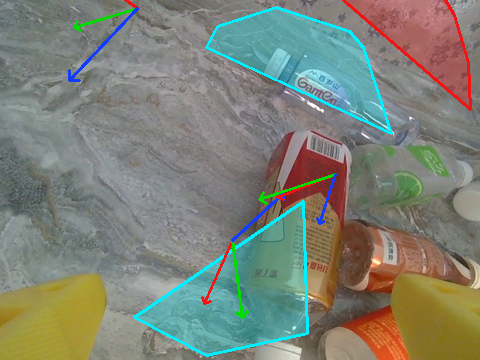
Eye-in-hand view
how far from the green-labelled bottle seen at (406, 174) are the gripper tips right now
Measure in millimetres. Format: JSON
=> {"answer_mm": 240}
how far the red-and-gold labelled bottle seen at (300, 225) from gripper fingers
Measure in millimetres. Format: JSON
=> {"answer_mm": 124}
